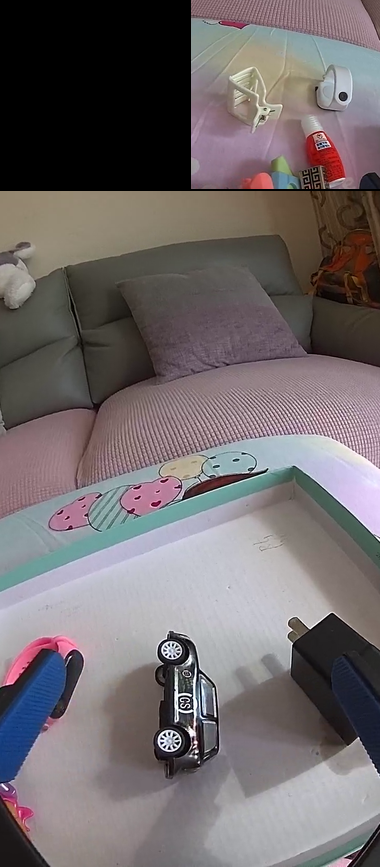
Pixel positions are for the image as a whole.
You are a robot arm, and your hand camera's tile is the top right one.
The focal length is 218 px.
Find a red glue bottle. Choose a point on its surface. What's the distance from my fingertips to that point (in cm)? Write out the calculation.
Where the fingertips would meet: at (271, 170), depth ≈ 13.1 cm
Red glue bottle: at (322, 150), depth ≈ 19.3 cm
Ahead = object depth - fingertip depth = 19.3 - 13.1 = 6.2 cm
Right of the fingertips ≈ 4.6 cm
Down from the fingertips ≈ -0.2 cm
Straight-line distance = √(ahead² + right² + down²) = √(6.2² + 4.6² + (-0.2)²) = 7.7 cm
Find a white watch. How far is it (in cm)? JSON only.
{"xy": [335, 90], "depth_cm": 21.3}
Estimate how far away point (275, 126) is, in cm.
22.4
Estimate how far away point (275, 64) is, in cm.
28.1
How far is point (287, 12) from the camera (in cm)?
40.4
